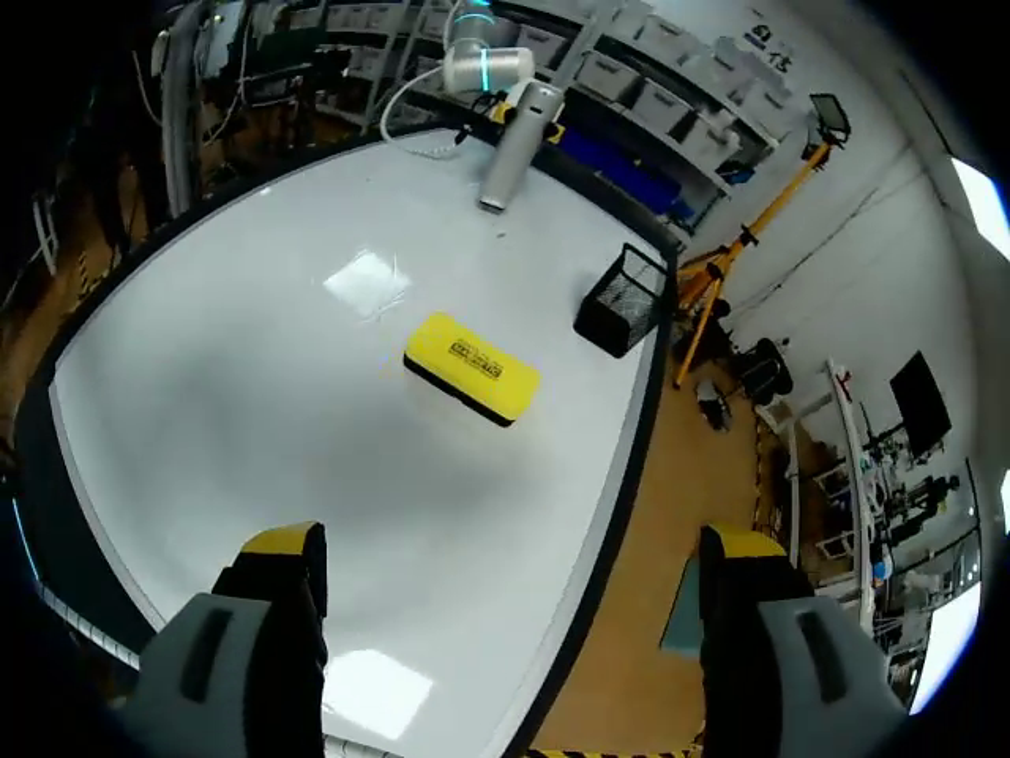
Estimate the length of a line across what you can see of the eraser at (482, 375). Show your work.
Real span ~ 11.1 cm
Opposite edges: (413, 333), (530, 405)
Span in pixels = sqrt((530 - 413)**2 + (405 - 333)**2) = 137 px
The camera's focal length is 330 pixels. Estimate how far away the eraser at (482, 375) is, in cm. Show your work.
Distance = focal length * real span / span in pixels = 330 * 11.1 / 137 = 26.7 cm
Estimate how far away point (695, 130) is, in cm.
116.2
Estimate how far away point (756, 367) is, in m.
1.37
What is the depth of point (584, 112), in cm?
161.7
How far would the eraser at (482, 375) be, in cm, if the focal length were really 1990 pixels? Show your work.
Distance = focal length * real span / span in pixels = 1990 * 11.1 / 137 = 161.2 cm
